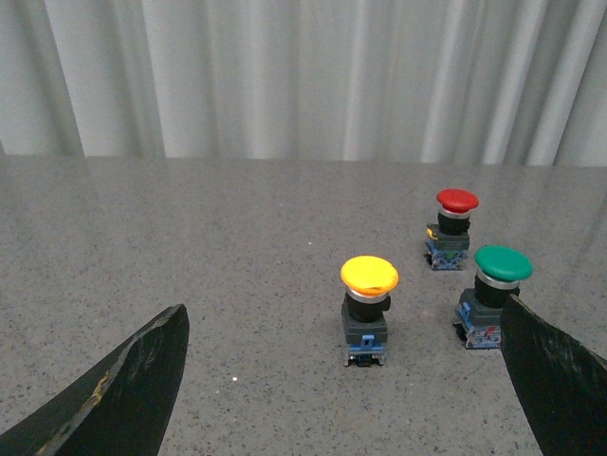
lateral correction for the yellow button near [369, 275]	right
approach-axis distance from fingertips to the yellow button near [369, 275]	13 centimeters
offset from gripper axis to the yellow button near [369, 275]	3 centimeters to the right, 8 centimeters down
